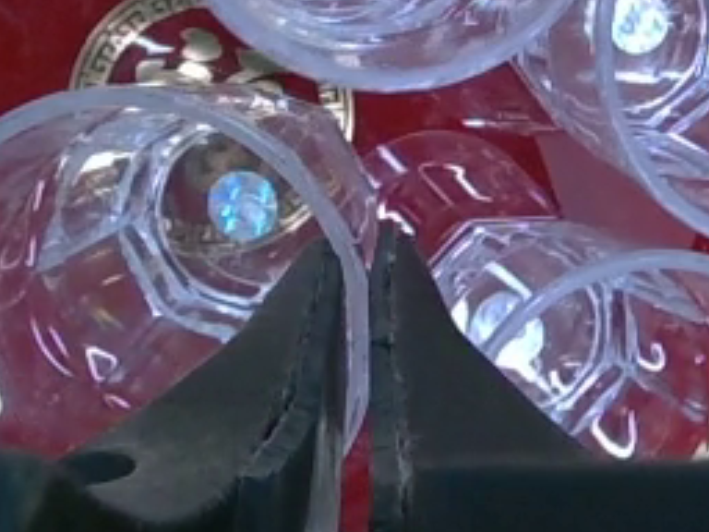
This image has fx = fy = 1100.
Q1. What's the z-distance of the point at x=486, y=101 from the camera in inches? Round it. Tell me briefly.
A1. The depth of the point at x=486, y=101 is 9 inches.

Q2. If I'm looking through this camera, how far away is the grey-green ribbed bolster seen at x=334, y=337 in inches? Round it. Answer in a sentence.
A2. The camera can't see the grey-green ribbed bolster from here.

